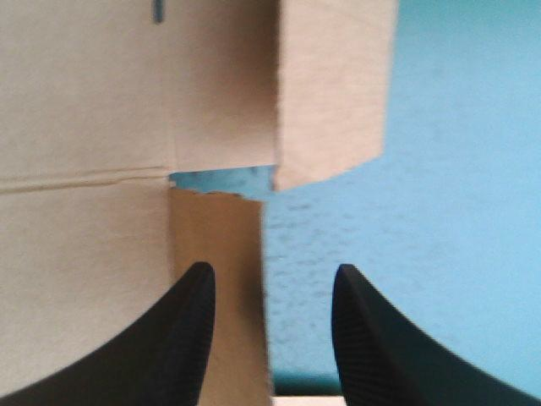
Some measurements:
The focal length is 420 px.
the point at (x=419, y=181) range from camera: 21 cm
depth to the point at (x=414, y=151): 21 cm
the point at (x=149, y=393) depth estimate: 6 cm
larger camera distance the point at (x=369, y=256) or the point at (x=507, y=300): The point at (x=507, y=300)
the point at (x=166, y=279) z distance from camera: 18 cm
the point at (x=255, y=33) distance from lens: 17 cm
